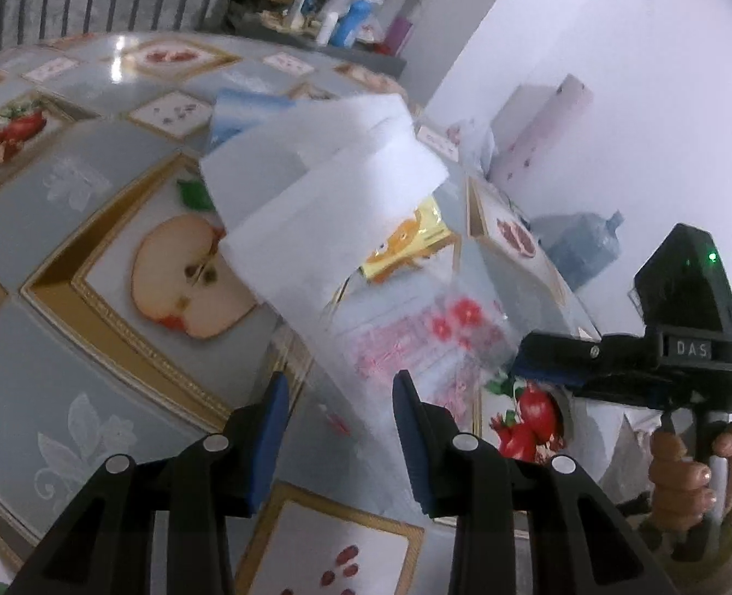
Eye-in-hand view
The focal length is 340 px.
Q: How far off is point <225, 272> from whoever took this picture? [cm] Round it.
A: About 15 centimeters.
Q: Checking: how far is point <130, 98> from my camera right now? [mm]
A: About 184 millimeters.
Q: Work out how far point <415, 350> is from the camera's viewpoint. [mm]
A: About 171 millimeters.
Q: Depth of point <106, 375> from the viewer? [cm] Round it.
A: About 10 centimeters.
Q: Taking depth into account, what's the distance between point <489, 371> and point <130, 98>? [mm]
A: About 332 millimeters.
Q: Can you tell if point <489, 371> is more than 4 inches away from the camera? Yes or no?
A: Yes.
